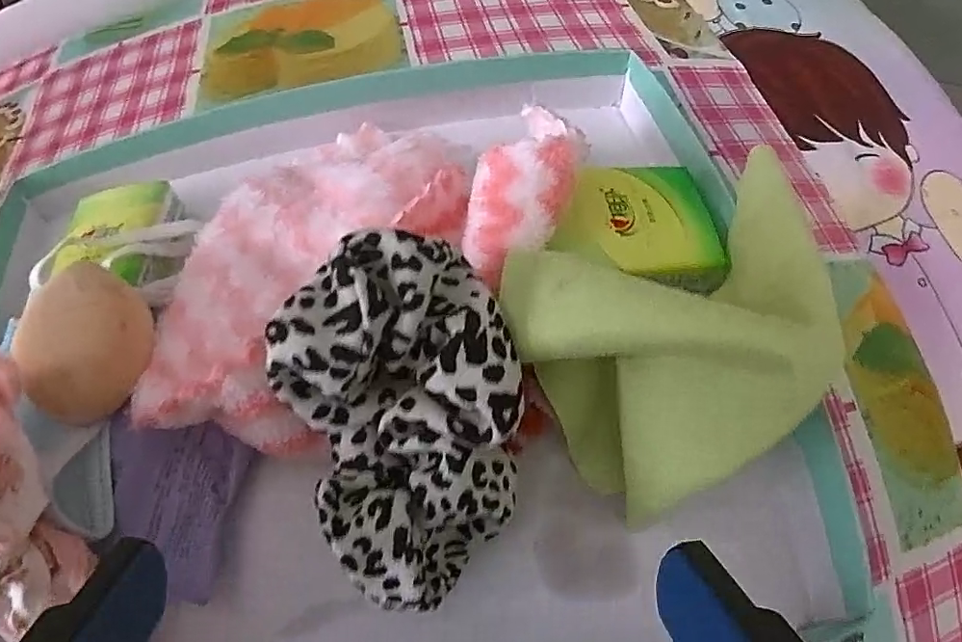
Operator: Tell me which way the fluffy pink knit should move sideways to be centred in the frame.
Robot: right
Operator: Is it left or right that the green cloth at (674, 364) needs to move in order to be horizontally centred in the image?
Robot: left
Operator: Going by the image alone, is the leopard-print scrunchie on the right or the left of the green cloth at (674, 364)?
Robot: left
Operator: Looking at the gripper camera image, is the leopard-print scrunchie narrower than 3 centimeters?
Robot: no
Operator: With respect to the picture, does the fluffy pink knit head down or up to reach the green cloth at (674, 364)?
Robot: down
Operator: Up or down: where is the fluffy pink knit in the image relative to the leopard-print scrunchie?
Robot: up
